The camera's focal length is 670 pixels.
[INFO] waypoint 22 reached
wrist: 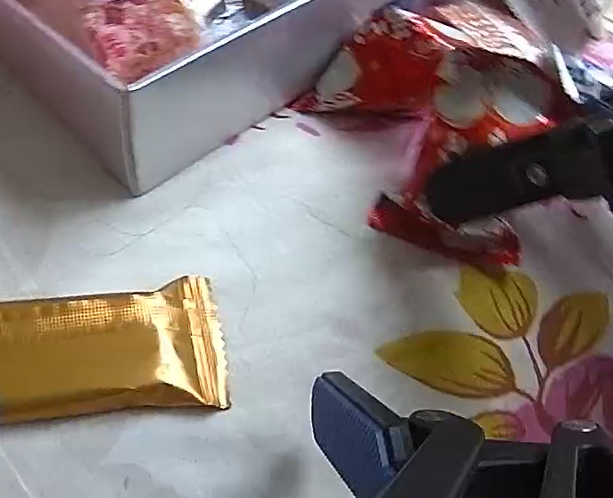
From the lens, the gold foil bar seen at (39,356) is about 16.4 centimeters away.
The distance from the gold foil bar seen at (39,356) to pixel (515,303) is 14.4 centimeters.
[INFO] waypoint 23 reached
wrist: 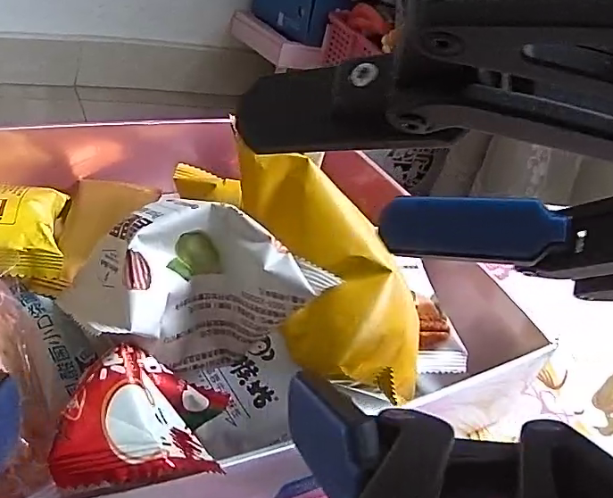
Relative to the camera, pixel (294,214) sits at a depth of 23.7 centimeters.
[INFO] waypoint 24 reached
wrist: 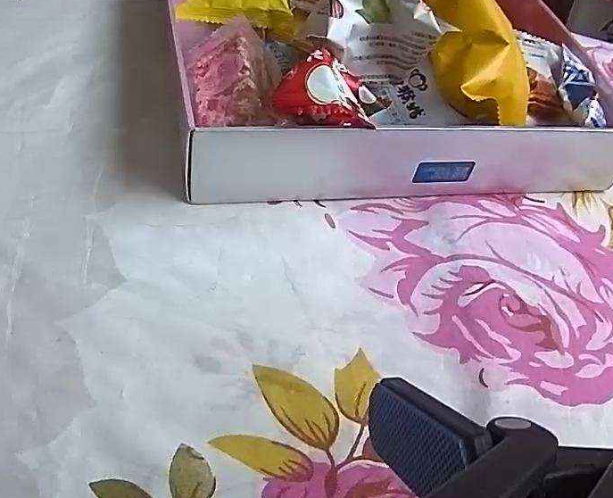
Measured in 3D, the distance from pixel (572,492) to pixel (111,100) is 31.3 centimeters.
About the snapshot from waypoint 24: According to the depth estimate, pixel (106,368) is 24.7 centimeters from the camera.
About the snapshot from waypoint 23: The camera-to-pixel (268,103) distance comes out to 13.2 centimeters.
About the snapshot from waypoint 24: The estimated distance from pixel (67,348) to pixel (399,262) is 15.2 centimeters.
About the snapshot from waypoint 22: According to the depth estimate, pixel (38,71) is 20.6 centimeters from the camera.
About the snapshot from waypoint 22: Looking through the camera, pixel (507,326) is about 20.0 centimeters away.
